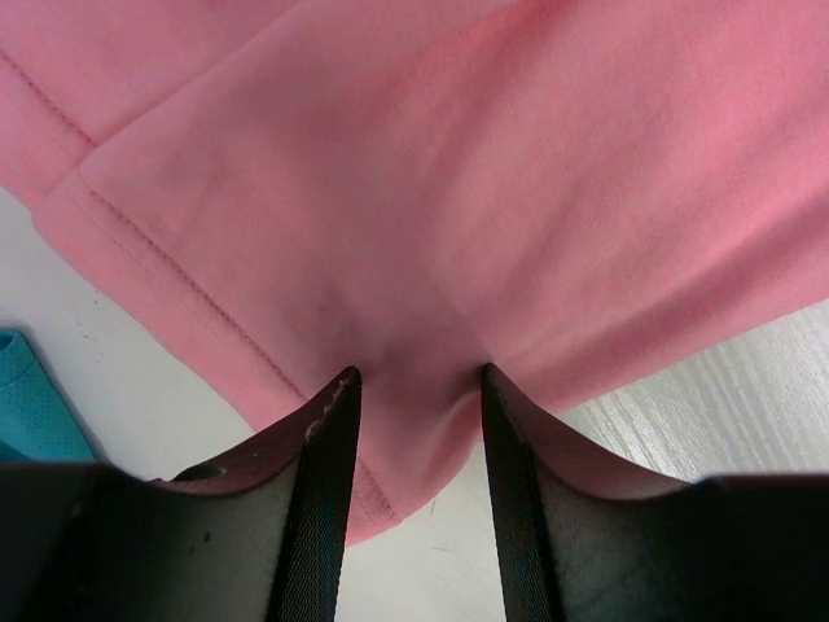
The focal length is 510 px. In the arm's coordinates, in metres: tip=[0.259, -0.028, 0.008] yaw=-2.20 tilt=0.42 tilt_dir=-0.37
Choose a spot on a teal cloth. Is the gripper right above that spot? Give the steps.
Teal cloth: at (39, 428)
Spot straight below the gripper: (416, 374)
Offset right in the picture ≈ -0.121 m
Offset up in the picture ≈ -0.022 m
Picture right, in the arm's axes = (cos(yaw), sin(yaw)) = (cos(-2.20), sin(-2.20)) = (-0.589, -0.808)
Picture up, in the arm's axes = (-sin(yaw), cos(yaw)) = (0.808, -0.589)
Move = offset right * picture right + offset up * picture up = -0.121 * (-0.589, -0.808) + (-0.022) * (0.808, -0.589) = (0.053, 0.111) m
New position = tip + move = (0.259, -0.028) + (0.053, 0.111) = (0.312, 0.083) m
Length of the move = sqrt(0.053^2 + 0.111^2) = 0.123 m
Lined up (within 0.02 m)? 0.123 >= 0.02, so no
